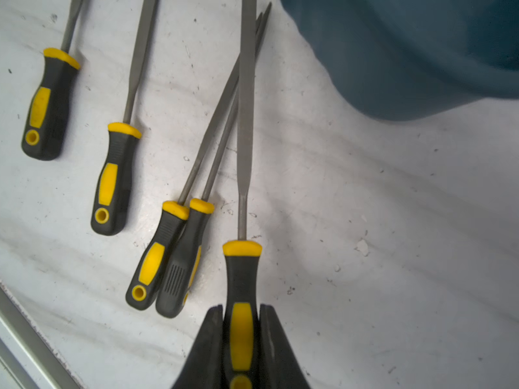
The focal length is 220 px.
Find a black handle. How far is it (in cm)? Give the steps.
Position in the image: (49, 108)
Opposite edges: (38, 158), (63, 51)
Span in the image = sqrt((63 - 38)^2 + (158 - 51)^2) = 110 px
Physical span ≈ 6.1 cm
Depth = focal length * physical span / span in the image = 220 * 6.1 / 110 = 12.2 cm
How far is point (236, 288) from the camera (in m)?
0.081
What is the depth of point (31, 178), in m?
0.141
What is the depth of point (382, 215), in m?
0.127
